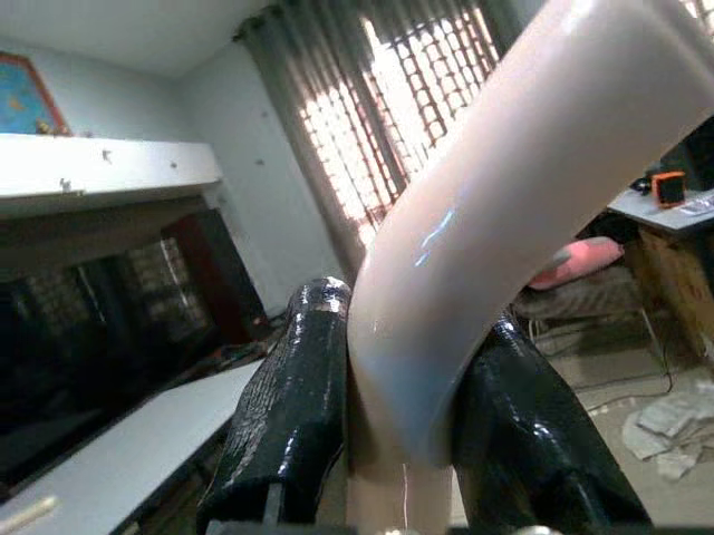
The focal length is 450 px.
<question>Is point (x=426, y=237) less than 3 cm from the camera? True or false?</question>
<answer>false</answer>
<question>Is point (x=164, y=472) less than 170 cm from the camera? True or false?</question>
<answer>true</answer>
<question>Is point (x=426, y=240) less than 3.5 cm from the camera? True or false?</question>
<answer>false</answer>
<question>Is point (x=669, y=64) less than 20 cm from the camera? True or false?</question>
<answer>true</answer>
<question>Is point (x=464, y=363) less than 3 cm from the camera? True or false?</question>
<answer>false</answer>
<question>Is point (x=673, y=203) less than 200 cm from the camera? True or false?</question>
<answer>true</answer>
